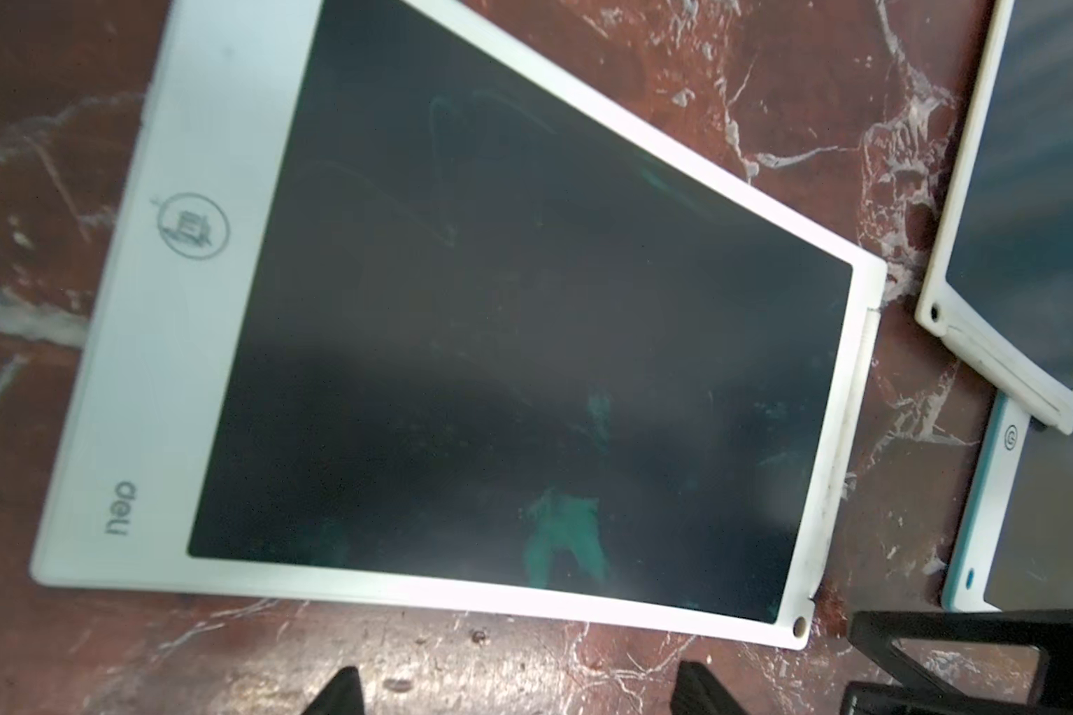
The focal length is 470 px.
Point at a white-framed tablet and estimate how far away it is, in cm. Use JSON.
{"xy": [476, 361], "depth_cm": 13.9}
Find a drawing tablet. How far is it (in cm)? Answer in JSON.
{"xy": [1055, 545], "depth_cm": 28.4}
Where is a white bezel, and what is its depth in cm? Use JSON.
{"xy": [220, 105], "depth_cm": 10.7}
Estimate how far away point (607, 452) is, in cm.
15.9
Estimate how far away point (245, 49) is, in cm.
10.8
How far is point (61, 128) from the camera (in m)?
0.100
